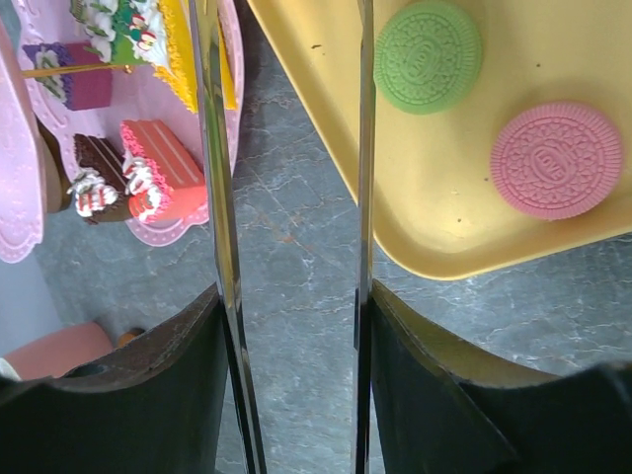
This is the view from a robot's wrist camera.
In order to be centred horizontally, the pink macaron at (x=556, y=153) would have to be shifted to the left.
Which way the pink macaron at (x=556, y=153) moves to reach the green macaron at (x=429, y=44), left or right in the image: left.
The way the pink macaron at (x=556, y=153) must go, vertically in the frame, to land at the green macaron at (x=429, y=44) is up.
